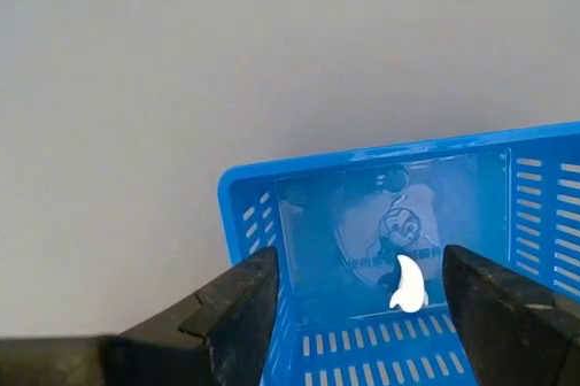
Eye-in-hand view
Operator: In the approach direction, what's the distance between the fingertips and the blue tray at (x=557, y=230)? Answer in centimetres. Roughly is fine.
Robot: 6
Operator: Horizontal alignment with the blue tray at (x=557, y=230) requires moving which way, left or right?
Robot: right
